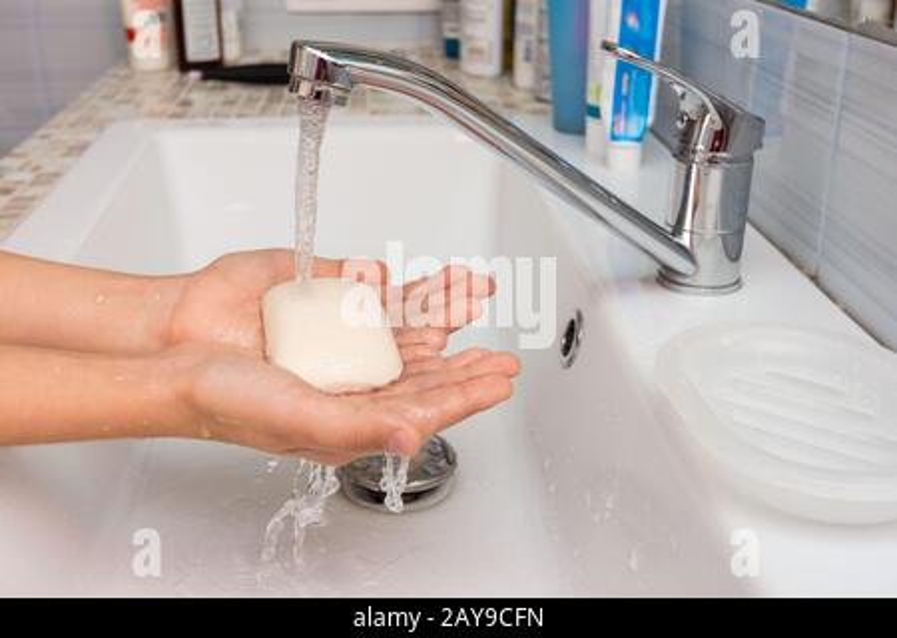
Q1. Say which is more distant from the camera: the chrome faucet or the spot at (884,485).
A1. the chrome faucet

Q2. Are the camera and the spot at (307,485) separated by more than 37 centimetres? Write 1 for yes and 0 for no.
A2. 1

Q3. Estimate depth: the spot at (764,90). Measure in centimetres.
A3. 87.1 centimetres

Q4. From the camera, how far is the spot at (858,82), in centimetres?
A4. 76.5 centimetres

